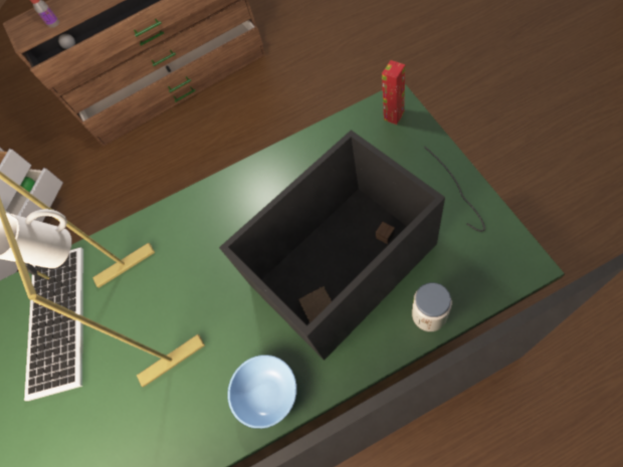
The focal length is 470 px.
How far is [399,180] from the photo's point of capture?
3.232 ft

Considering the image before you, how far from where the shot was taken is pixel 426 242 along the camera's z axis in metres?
1.027

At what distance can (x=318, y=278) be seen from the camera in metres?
1.116

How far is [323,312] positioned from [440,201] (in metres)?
0.317

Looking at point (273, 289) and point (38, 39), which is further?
point (38, 39)

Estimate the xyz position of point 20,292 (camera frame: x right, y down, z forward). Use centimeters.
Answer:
(-74.3, 15.2, 124.0)

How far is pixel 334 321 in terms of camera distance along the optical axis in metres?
0.901

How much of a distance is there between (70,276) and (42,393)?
281mm

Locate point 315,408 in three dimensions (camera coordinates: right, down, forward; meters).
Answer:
(0.009, 0.369, 0.991)

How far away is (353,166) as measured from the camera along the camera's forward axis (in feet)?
3.632

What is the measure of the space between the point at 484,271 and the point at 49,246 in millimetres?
881

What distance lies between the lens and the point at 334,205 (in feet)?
3.823

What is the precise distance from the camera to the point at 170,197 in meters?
1.296

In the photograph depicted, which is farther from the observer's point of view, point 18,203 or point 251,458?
point 18,203

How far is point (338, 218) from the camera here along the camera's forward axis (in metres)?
1.178

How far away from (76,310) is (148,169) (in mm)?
1132

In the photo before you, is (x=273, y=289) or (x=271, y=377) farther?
(x=273, y=289)
